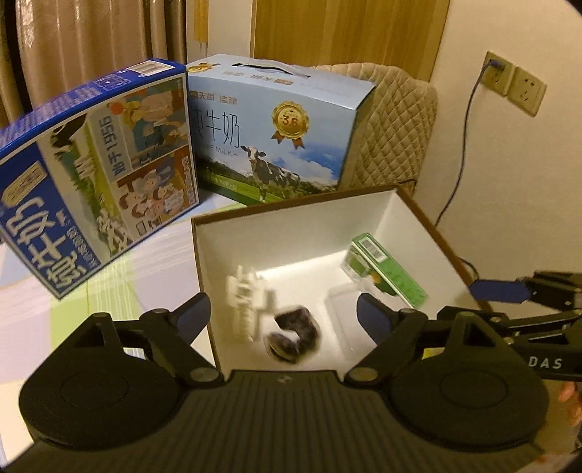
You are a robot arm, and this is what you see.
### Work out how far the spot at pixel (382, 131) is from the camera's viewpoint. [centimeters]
55.8cm.

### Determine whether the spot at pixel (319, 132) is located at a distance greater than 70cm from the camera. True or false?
False.

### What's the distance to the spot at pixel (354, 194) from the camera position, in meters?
0.300m.

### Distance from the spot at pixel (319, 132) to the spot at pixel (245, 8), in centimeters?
29.5cm.

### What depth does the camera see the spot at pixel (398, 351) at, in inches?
2.7in.

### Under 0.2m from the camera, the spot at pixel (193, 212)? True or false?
False.

